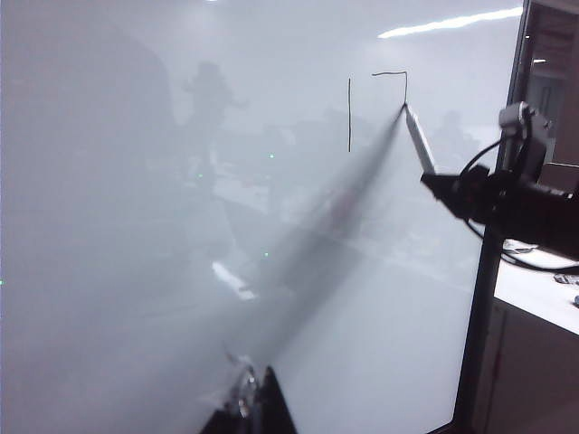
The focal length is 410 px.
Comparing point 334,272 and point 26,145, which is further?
point 334,272

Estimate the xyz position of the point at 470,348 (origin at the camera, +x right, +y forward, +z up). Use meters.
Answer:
(0.314, 0.746, -0.236)

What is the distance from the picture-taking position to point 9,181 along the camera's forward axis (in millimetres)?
319

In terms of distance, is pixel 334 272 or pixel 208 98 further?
pixel 334 272

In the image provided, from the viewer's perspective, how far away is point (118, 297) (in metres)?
0.390

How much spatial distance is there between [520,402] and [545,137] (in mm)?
1506

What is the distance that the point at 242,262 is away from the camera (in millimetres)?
456

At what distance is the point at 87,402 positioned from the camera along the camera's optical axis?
399 mm

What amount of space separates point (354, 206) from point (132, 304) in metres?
0.284

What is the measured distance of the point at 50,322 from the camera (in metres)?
0.364

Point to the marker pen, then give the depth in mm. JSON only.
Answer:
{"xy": [418, 136], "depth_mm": 538}

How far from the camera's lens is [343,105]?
48.1 centimetres

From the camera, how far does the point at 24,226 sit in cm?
33.3

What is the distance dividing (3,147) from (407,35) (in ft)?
1.459

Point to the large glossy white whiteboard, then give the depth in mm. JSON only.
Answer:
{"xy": [181, 271], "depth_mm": 418}

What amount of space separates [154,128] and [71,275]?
148 mm

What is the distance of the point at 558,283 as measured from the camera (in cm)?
128.8

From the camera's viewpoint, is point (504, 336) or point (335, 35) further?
point (504, 336)

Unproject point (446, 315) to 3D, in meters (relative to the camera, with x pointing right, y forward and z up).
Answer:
(0.251, 0.692, -0.163)
